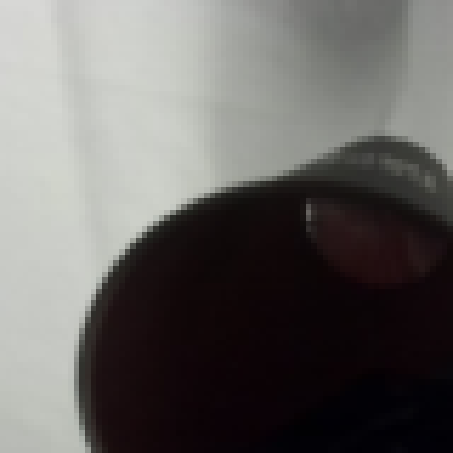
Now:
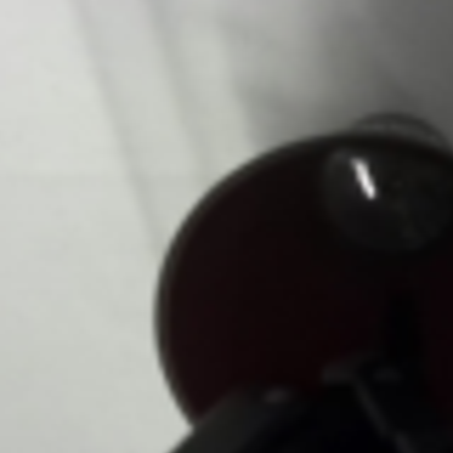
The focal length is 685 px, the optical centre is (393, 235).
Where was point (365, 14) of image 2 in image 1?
[357, 17]
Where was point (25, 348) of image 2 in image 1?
[46, 212]
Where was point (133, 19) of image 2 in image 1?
out of view
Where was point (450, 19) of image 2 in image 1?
[413, 33]
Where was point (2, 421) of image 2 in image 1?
[12, 268]
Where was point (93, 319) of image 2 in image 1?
[108, 198]
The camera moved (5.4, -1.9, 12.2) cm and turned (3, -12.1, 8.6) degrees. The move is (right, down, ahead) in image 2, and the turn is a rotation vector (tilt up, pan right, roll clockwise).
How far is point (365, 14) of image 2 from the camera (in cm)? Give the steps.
Match in image 1: (357, 17)
Lens distortion: small
With the camera's turn undone = (357, 17) rotated by (-3, 12.1, -8.6) degrees = (472, 52)
Shift in x = 472 - 365 = 107 px
Pixels from centre = 472 - 393 = 79 px
Depth = (focal length * move right - pixels from centre * move ahead) / shift = (685 * 5.4 - 79 * 12.2) / 107 = (3699 - 963.8) / 107 = 2735.2 / 107 = 25.6 cm
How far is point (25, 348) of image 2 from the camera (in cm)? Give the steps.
Match in image 1: (46, 212)
Lens distortion: small
With the camera's turn undone = (46, 212) rotated by (-3, 12.1, -8.6) degrees = (215, 286)
Shift in x = 215 - 25 = 190 px
Pixels from centre = 215 - 393 = -178 px
Depth = (focal length * move right - pixels from centre * move ahead) / shift = (685 * 5.4 - (-178) * 12.2) / 190 = (3699 - (-2171.6)) / 190 = 5870.6 / 190 = 30.9 cm
